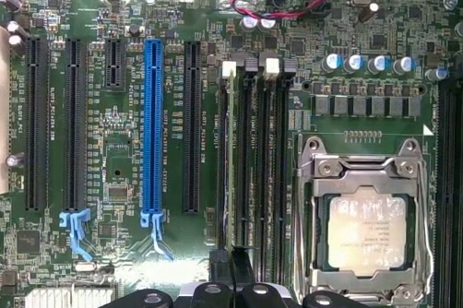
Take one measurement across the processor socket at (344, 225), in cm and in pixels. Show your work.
True size ≈ 7.7 cm
Opposite edges: (292, 224), (428, 229)
Size in the image = sqrt((428 - 292)^2 + (229 - 224)^2) = 136 px
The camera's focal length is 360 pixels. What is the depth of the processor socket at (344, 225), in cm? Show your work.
Depth = focal length * true size / size in the image = 360 * 7.7 / 136 = 20.4 cm
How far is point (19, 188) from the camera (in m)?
0.194
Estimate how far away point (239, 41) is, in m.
0.199
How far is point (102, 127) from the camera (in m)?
0.196
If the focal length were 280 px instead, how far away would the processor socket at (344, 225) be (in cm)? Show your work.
Depth = focal length * true size / size in the image = 280 * 7.7 / 136 = 15.9 cm
